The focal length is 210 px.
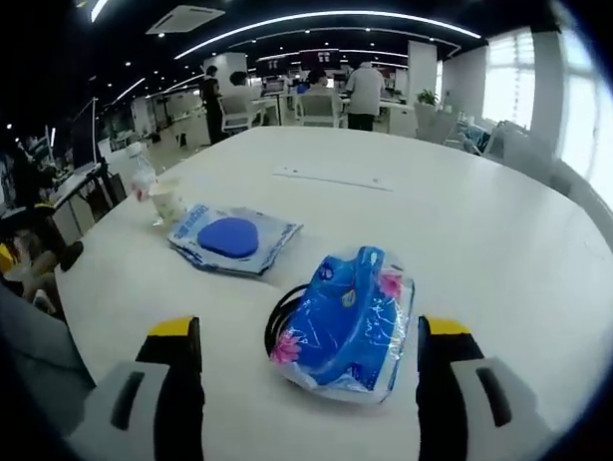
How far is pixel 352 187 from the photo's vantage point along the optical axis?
0.45 meters

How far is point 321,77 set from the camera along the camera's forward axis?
2124 millimetres

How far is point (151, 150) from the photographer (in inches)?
171.13

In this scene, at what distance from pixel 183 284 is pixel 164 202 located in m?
0.16

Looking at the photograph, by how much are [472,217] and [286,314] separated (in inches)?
16.52

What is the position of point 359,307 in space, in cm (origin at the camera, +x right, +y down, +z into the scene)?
(4.4, 6.4, 16.3)

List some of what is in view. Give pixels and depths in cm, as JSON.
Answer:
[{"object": "cup", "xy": [167, 203], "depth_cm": 31.2}, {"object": "tissue pack", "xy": [344, 328], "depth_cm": 15.9}, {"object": "wipes pack", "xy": [229, 238], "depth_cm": 30.7}, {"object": "bottle", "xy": [140, 174], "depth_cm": 29.9}, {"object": "thin paper strip", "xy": [334, 179], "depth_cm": 48.1}]

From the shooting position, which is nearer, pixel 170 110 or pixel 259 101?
pixel 259 101

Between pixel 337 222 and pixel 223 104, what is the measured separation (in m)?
3.00

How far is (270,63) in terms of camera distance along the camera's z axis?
274.9 centimetres

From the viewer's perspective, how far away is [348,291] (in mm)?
190

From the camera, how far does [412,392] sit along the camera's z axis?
137 mm

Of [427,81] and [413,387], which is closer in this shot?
[413,387]

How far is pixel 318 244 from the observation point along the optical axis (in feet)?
1.02

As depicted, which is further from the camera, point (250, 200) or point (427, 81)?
point (427, 81)

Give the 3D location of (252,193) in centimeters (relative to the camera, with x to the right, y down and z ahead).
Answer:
(-11.8, -8.2, 44.6)

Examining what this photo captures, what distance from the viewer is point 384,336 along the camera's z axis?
151 mm

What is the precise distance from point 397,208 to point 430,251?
0.404 ft
